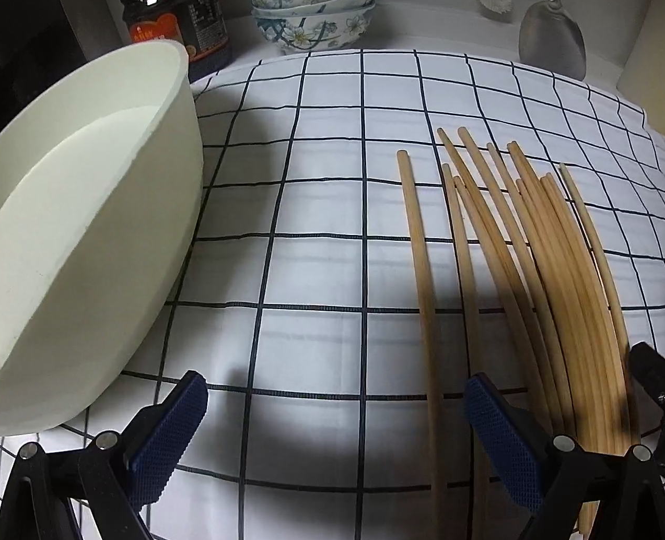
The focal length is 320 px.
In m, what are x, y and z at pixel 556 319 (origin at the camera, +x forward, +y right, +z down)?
(0.131, 0.112, 0.023)

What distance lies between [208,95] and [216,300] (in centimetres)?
19.3

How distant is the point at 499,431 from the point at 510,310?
74mm

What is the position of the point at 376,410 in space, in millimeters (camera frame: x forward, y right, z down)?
(121, 18, 57)

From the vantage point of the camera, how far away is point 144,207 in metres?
0.099

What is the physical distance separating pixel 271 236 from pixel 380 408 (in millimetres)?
99

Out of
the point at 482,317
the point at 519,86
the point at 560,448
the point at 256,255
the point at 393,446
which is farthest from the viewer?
the point at 519,86

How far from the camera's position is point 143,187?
0.094 meters

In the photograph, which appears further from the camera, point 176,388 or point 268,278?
point 268,278

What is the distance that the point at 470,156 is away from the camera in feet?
0.617

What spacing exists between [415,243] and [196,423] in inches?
5.00

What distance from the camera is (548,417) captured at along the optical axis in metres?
0.108

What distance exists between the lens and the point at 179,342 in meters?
0.137

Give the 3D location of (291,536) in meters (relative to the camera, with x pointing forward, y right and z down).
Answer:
(0.094, -0.017, 0.105)

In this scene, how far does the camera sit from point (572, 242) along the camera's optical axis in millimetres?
151

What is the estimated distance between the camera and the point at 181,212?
0.435 feet

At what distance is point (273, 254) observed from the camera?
6.25 inches

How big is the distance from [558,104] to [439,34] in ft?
0.582

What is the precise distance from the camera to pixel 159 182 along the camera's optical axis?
104 mm

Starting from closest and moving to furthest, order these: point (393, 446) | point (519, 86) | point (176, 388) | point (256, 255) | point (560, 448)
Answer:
point (560, 448) → point (176, 388) → point (393, 446) → point (256, 255) → point (519, 86)

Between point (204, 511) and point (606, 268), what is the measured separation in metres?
0.248

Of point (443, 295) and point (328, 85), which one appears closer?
point (443, 295)

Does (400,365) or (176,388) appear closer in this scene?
(176,388)
